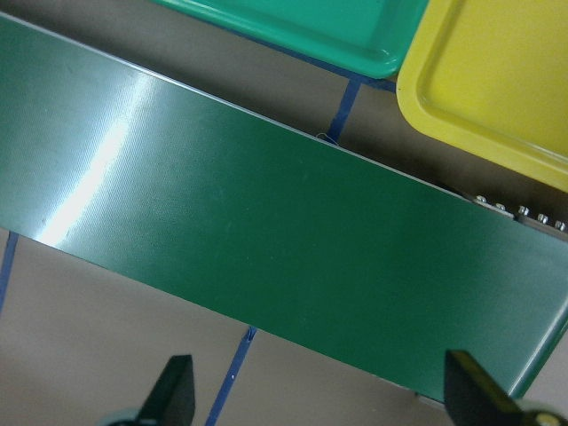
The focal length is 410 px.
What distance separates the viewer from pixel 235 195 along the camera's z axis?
0.293m

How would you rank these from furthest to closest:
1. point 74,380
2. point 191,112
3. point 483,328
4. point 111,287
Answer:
point 74,380, point 111,287, point 483,328, point 191,112

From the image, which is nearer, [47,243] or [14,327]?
[47,243]

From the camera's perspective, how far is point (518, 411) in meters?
0.109

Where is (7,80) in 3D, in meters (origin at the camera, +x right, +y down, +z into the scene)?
(-0.192, -0.092, 0.283)

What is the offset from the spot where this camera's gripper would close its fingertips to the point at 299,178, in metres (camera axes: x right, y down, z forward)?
(-0.002, -0.081, 0.125)

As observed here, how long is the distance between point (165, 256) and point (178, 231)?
2.3 centimetres

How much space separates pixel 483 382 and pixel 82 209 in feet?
0.926

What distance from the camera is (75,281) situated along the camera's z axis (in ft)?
1.301

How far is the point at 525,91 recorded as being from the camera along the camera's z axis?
322 millimetres

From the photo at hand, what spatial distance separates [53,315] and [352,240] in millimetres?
311

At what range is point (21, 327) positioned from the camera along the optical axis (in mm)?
414

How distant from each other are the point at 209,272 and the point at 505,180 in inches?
9.91

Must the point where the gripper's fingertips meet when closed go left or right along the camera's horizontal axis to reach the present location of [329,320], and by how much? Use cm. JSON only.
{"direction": "right", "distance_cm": 2.1}

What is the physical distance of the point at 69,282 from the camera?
0.397 m

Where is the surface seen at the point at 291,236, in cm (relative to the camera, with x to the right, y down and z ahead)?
(0.4, 1.7, 29.7)

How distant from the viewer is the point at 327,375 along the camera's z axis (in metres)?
0.400

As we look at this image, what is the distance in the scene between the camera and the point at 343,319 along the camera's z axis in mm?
310

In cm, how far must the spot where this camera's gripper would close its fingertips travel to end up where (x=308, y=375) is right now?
26.2

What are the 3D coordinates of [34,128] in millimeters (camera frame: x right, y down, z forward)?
(-178, -60, 292)

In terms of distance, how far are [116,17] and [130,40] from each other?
0.068 feet

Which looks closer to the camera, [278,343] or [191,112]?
[191,112]

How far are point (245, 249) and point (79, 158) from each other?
136 millimetres

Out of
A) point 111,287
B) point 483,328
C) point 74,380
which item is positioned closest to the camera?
point 483,328

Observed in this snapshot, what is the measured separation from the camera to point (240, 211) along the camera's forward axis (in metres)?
0.295

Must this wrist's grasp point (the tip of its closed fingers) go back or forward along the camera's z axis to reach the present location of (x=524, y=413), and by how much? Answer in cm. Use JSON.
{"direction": "back", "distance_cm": 5.5}

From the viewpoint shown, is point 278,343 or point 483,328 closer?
point 483,328
